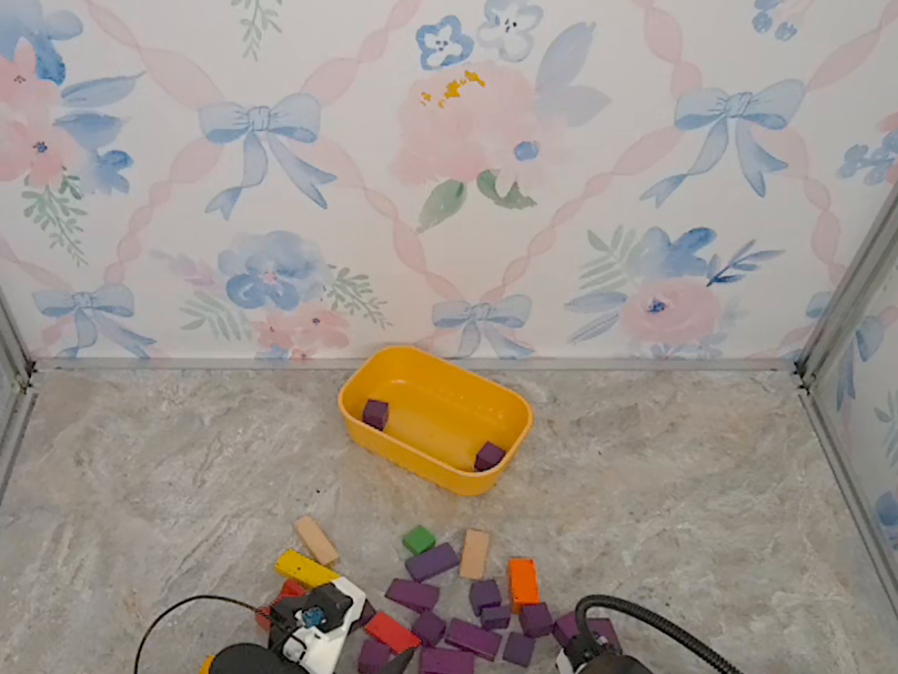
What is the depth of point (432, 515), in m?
1.068
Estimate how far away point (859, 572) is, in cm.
101.3
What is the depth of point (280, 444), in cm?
114.1
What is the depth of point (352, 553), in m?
1.033
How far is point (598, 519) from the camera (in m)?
1.067
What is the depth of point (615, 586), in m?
1.006
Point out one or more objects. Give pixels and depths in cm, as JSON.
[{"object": "natural wood brick", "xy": [474, 554], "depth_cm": 102.4}, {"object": "natural wood brick", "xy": [320, 546], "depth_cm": 102.5}, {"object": "purple brick centre slanted", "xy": [464, 636], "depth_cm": 95.6}, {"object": "yellow long brick", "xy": [306, 570], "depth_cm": 100.2}, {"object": "yellow plastic storage bin", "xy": [442, 411], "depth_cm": 116.6}, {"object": "orange brick", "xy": [524, 576], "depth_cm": 99.5}]
